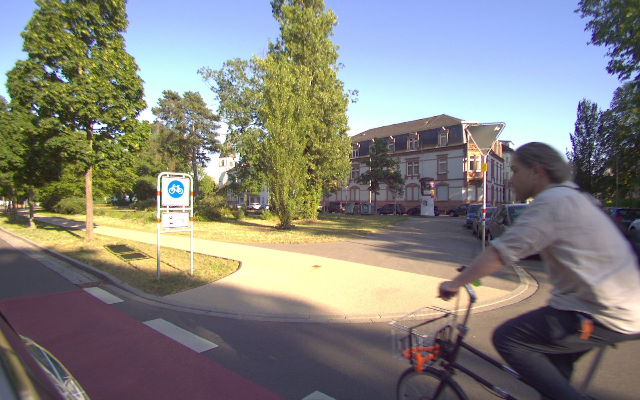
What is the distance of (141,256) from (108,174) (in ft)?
123

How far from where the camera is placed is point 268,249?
397 inches

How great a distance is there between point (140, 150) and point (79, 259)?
5.71m

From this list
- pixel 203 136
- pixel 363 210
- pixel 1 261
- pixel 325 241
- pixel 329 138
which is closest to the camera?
pixel 1 261

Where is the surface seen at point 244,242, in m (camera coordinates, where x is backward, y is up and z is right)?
(-11.68, -1.48, -2.48)

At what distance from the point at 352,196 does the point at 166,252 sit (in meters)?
50.8

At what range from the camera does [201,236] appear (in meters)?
14.4

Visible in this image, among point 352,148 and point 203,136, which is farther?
point 203,136

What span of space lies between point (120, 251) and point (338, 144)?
1436 centimetres

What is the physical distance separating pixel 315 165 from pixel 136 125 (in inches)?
450

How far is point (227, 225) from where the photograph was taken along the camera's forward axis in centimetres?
1861

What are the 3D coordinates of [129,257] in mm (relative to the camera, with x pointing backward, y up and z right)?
(-9419, -1610, -5246)

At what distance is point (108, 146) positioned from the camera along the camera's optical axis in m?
11.7

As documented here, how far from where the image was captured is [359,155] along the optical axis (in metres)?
58.0

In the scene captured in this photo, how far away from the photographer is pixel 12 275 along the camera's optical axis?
701cm

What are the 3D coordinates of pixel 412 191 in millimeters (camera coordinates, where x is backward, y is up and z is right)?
(-50457, 1050, 14754)

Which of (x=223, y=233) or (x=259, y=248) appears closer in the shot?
(x=259, y=248)

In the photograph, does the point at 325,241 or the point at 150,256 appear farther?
the point at 325,241

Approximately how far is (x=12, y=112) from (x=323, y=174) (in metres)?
17.6

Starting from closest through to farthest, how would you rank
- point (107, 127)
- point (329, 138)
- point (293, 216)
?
point (107, 127), point (293, 216), point (329, 138)

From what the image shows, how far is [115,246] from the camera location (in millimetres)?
11523

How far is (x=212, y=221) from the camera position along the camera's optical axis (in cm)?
2119

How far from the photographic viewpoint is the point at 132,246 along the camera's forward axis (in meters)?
11.5
